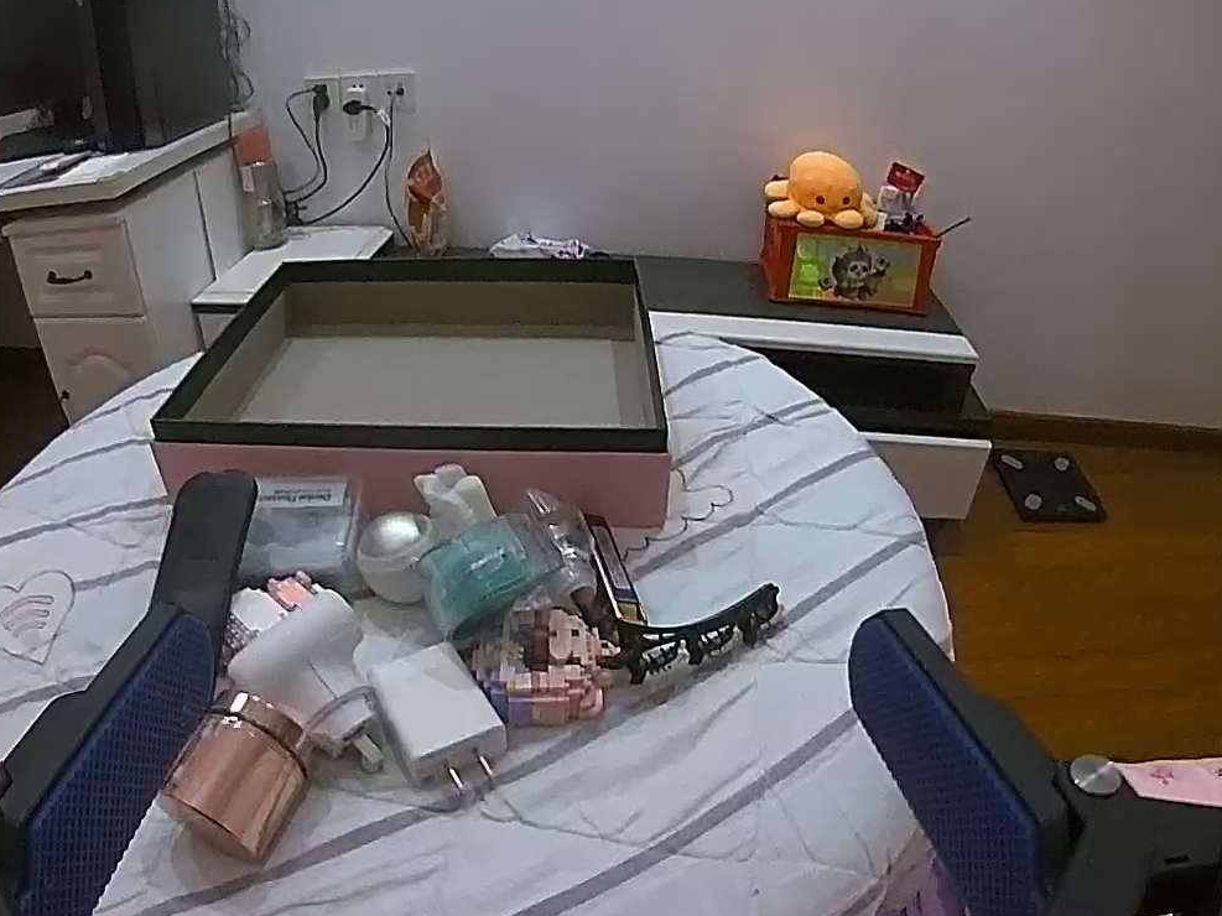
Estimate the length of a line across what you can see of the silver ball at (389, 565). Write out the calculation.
Physical span ≈ 4.2 cm
Endpoints: (383, 600), (400, 513)
Span in pixels = √((400 − 383)² + (600 − 513)²) = 89 px
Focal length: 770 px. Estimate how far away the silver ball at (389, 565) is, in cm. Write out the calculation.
Depth = focal length × physical span ÷ span in pixels = 770 × 4.2 ÷ 89 = 36.3 cm
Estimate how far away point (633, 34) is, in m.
1.383
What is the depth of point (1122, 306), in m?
1.452
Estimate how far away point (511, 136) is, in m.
1.529
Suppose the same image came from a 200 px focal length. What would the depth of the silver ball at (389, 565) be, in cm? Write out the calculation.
Depth = focal length × physical span ÷ span in pixels = 200 × 4.2 ÷ 89 = 9.4 cm
